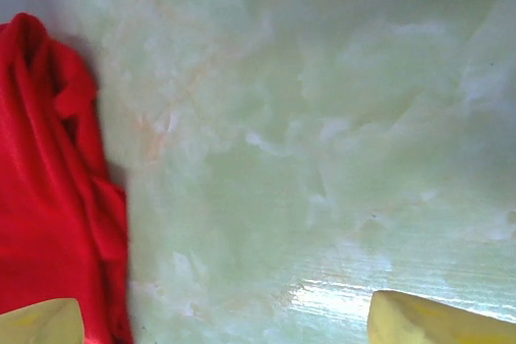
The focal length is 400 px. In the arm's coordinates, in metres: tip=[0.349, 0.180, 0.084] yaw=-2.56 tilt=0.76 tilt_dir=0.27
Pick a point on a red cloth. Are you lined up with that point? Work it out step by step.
Red cloth: pixel (7, 213)
Where the gripper would land if lowered straight down: (352, 225)
Offset right in the image ≈ -0.205 m
Offset up in the image ≈ -0.029 m (as if seen from straight overhead; perspective puts the point's pixel above the landing spot)
Image right, in the arm's axes = (cos(yaw), sin(yaw)) = (cos(-2.56), sin(-2.56)) = (-0.836, -0.549)
Image up, in the arm's axes = (-sin(yaw), cos(yaw)) = (0.549, -0.836)
Move = offset right × image right + offset up × image up = -0.205 × (-0.836, -0.549) + (-0.029) × (0.549, -0.836) = (0.155, 0.137) m
Target = tip + move = (0.349, 0.180) + (0.155, 0.137) = (0.504, 0.317) m
Distance to move = √(0.155² + 0.137²) = 0.207 m
Lined up (within 0.02 m)? 0.207 ≥ 0.02, so no
